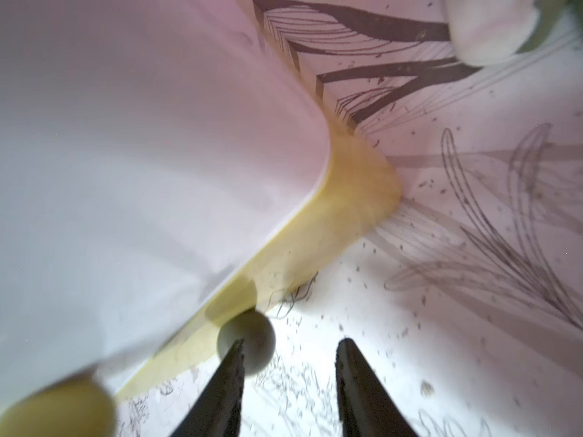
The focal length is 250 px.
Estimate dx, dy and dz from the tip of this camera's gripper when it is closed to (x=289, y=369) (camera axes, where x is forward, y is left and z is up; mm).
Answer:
(54, 2, -36)

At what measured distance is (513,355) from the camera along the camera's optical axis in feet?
0.30

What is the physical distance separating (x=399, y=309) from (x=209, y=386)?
0.09 metres

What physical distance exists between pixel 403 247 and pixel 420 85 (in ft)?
0.23

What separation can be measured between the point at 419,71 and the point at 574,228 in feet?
0.27

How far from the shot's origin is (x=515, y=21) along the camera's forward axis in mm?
86

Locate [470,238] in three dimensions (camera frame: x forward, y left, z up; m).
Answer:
(0.101, -0.074, -0.008)

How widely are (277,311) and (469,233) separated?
11.0cm

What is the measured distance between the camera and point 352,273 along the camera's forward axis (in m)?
0.13

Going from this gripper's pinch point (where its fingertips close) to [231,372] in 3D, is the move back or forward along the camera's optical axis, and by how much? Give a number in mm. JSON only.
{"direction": "back", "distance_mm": 19}

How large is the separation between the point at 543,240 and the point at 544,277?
0.041ft

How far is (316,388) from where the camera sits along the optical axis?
0.14m

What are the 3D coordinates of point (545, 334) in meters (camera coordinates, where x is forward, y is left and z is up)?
(0.087, -0.090, -0.038)

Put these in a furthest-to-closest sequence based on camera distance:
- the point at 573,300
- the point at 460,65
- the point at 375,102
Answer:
the point at 375,102 → the point at 460,65 → the point at 573,300

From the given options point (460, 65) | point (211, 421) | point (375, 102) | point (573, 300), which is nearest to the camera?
point (211, 421)

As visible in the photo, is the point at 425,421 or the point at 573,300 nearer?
the point at 573,300

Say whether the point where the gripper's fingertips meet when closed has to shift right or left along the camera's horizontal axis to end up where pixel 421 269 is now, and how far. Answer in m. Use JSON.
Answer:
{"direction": "right", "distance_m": 0.057}

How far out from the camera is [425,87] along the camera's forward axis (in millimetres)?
112

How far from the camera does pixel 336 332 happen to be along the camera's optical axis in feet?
0.44

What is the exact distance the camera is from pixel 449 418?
0.338ft

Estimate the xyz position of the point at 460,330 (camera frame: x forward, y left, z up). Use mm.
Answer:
(102, -70, -43)

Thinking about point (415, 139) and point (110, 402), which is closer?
point (110, 402)

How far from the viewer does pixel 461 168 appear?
0.10m

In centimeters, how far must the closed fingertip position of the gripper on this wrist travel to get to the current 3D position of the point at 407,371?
5.7

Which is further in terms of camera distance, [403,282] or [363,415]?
[403,282]

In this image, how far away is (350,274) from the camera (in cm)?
12.9

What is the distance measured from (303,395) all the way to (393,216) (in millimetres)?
108
